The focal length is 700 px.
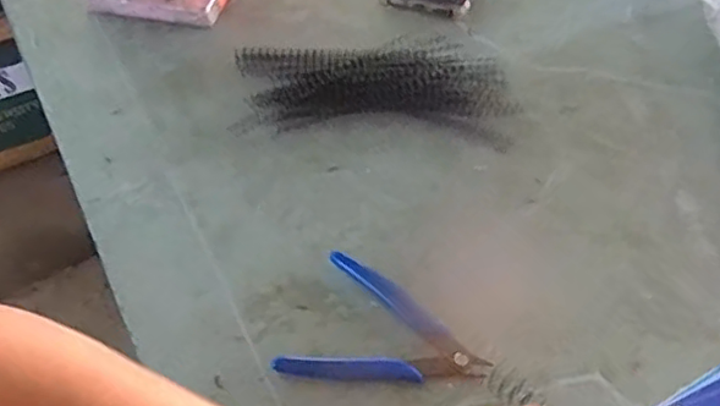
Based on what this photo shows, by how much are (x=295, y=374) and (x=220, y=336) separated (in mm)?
55

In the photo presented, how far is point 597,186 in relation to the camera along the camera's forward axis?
1.688 feet

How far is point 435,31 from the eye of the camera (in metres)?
0.595

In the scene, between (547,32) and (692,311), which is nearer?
(692,311)

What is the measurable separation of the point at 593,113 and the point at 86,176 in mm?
394

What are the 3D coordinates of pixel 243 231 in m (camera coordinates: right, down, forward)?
(-0.082, 0.020, 0.498)

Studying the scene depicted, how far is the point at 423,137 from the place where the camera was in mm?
535

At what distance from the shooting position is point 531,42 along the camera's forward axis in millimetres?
598

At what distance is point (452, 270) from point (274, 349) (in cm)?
12.9

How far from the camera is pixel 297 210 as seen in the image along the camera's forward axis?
0.506 meters

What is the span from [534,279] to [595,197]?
0.088 meters

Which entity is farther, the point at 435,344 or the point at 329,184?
the point at 329,184

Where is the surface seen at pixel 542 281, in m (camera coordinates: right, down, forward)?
(0.121, 0.052, 0.468)

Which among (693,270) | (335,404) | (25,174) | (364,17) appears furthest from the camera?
(25,174)

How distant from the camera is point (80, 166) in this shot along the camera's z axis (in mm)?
534

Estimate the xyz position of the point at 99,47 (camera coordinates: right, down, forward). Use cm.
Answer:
(-22.7, -13.6, 61.2)

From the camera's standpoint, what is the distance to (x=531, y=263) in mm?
475

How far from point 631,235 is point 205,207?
303 millimetres

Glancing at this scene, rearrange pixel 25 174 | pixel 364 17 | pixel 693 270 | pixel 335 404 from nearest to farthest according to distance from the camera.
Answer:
pixel 335 404 → pixel 693 270 → pixel 364 17 → pixel 25 174

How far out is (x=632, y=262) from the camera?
0.484 metres

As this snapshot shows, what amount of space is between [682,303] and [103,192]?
0.412 m

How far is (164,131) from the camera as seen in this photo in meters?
0.549

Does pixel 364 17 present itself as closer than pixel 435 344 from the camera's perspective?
No
